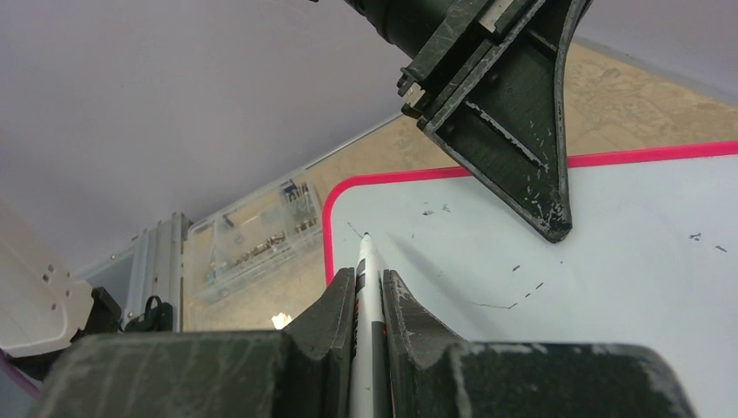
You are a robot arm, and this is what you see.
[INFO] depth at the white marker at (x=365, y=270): 14 cm.
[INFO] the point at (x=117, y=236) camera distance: 65 cm.
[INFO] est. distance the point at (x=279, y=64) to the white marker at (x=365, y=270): 51 cm.
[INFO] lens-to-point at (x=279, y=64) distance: 57 cm.
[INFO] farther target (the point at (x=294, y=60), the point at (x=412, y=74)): The point at (x=294, y=60).
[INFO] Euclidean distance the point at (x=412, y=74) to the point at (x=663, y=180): 12 cm.
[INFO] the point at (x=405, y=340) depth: 8 cm.
